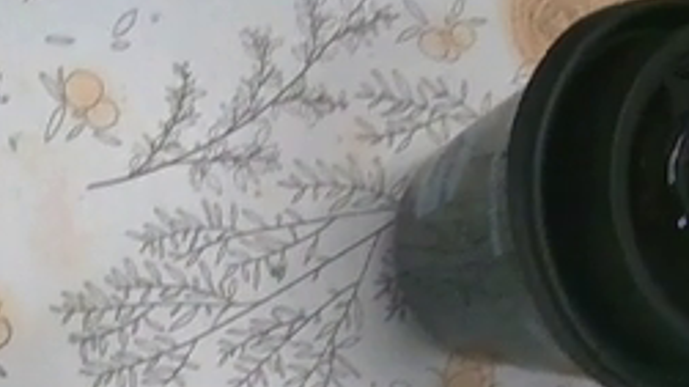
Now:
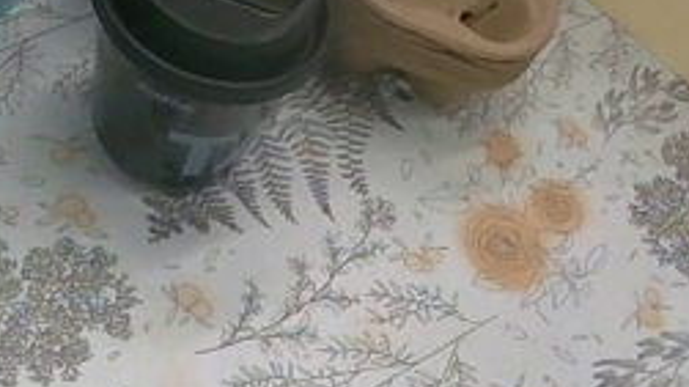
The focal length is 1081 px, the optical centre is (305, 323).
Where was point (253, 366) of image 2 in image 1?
[178, 208]
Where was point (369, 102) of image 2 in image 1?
out of view
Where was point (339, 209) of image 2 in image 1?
out of view
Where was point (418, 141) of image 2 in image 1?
out of view
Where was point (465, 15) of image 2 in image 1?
out of view
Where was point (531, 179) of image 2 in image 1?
out of view
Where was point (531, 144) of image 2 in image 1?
out of view
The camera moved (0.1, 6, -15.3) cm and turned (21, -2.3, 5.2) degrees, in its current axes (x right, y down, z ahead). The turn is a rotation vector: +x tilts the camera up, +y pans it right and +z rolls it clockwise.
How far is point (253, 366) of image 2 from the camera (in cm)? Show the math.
Same point in image 1: (178, 208)
Lens distortion: small
With the camera's turn undone = (178, 208) rotated by (-21, 2.3, -5.2) degrees = (227, 621)
Parallax in y = 621 - 366 = 255 px
Pixels from centre = 621 - 323 = 298 px
Depth = (focal length * move down - pixels from centre * move ahead) / parallax = (1081 * 6 - 298 * (-15.3)) / 255 = (6486 - (-4559.4)) / 255 = 11045.4 / 255 = 43.3 cm
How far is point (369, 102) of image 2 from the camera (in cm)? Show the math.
Same point in image 1: out of view, so can't triangulate
Depth: about 51.1 cm
